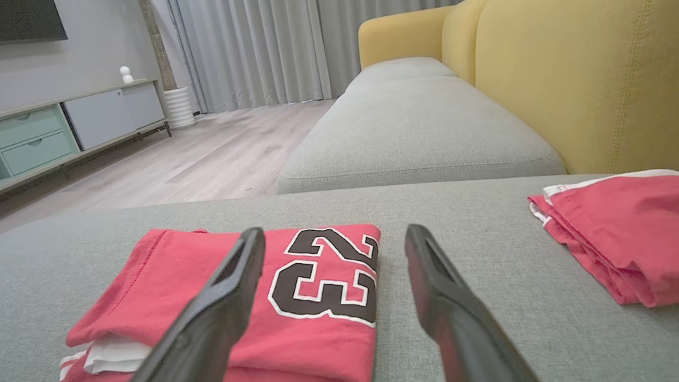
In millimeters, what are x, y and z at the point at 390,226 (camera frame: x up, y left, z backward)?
(-37, -51, -351)

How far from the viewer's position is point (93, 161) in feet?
8.372

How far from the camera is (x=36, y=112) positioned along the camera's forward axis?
1.897 m

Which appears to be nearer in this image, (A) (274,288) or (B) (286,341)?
(B) (286,341)

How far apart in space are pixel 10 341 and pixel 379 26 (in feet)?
9.278

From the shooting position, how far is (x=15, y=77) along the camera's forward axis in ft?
6.833

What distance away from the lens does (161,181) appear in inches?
74.02

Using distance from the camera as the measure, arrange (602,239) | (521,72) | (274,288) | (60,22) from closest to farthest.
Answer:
(274,288), (602,239), (521,72), (60,22)

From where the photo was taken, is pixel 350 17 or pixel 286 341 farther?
pixel 350 17

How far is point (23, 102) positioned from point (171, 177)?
1.186 meters

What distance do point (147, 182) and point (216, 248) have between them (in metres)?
1.908

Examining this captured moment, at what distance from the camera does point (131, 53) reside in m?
3.078

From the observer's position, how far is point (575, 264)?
269 mm

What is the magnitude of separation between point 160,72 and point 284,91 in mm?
1226

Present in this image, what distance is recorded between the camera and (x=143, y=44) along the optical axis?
3.222 m

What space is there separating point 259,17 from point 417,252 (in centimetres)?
397.5

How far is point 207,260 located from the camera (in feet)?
0.882

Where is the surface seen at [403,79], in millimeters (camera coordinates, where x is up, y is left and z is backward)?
(498, -285, -1580)

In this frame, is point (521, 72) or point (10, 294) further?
point (521, 72)

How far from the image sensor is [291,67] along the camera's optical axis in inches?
145.16

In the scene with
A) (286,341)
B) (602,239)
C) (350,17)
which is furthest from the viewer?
(350,17)

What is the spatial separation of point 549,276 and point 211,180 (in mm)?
1729

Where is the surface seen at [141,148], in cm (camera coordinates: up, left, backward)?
(34.5, 159.1, -275.6)
